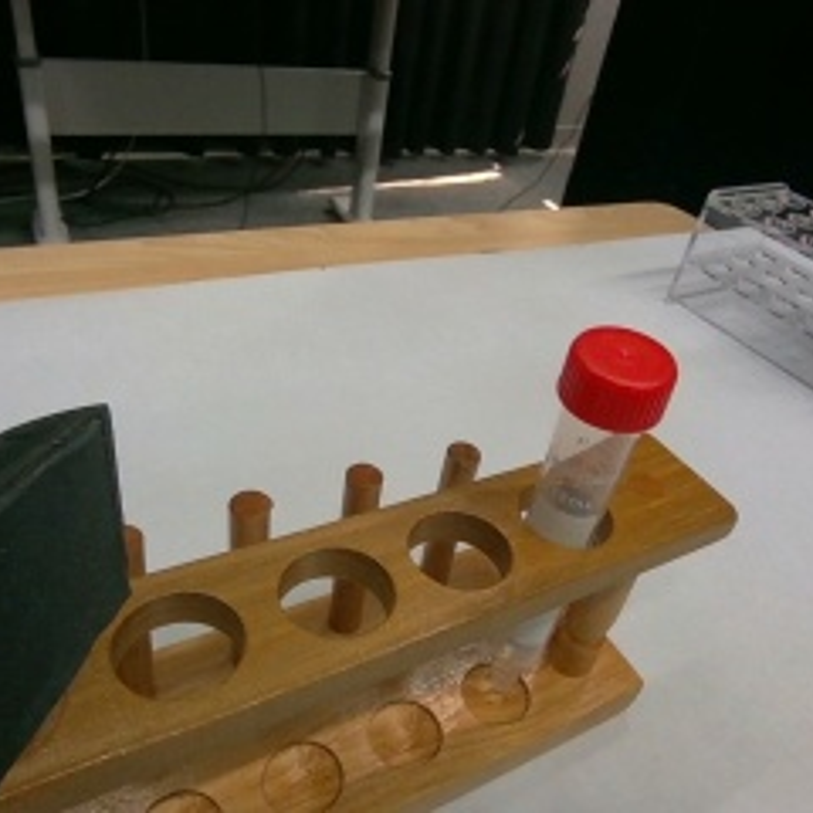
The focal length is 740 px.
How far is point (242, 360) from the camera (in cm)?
34.7
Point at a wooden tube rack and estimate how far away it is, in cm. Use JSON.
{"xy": [276, 713], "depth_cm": 12.7}
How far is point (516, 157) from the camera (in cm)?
265.6
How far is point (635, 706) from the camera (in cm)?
23.3
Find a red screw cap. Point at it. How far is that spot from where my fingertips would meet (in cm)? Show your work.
Where the fingertips would meet: at (476, 456), depth ≈ 11.4 cm
Red screw cap: at (621, 367), depth ≈ 13.8 cm
Ahead = object depth - fingertip depth = 13.8 - 11.4 = 2.4 cm
Right of the fingertips ≈ 2.9 cm
Down from the fingertips ≈ -1.5 cm
Straight-line distance = sqrt(ahead^2 + right^2 + down^2) = sqrt(2.4^2 + 2.9^2 + (-1.5)^2) = 4.1 cm
